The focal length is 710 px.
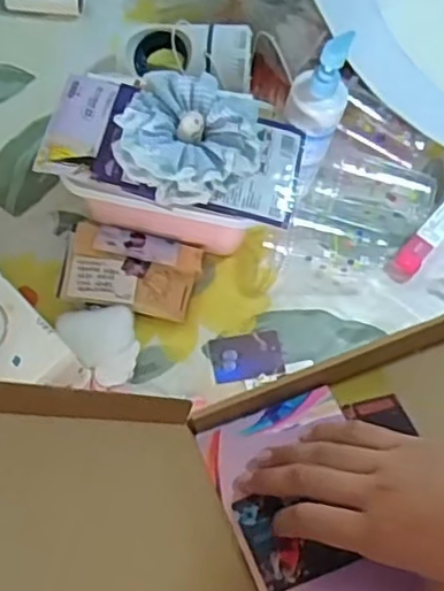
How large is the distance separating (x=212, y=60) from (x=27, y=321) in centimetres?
39.8

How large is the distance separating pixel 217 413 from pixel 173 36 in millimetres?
612

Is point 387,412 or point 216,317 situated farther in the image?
point 216,317

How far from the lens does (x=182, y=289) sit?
0.863m

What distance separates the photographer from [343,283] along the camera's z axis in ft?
2.896

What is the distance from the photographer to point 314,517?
0.394 metres

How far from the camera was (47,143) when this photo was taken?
0.759 metres

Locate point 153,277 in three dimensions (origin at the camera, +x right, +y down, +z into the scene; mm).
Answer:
(-83, -19, 851)

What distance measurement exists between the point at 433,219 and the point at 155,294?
1.153 feet

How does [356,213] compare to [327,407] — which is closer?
[327,407]

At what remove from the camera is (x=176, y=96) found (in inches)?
28.54

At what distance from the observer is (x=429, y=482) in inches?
14.77

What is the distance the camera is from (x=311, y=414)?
481mm

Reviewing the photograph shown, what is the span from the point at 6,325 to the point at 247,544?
0.431m

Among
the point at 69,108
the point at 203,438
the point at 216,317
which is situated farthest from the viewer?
the point at 216,317

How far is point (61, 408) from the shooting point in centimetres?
39.0

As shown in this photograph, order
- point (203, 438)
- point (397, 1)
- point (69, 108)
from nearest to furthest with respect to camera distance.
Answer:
point (203, 438) < point (69, 108) < point (397, 1)

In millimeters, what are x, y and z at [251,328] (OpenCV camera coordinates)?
(35, 42, 859)

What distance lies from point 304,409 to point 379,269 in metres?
0.438

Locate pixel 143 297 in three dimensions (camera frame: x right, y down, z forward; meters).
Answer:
(-0.094, 0.004, 0.840)

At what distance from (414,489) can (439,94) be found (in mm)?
684

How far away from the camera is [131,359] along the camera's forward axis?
0.810 metres

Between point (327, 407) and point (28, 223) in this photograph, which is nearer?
point (327, 407)
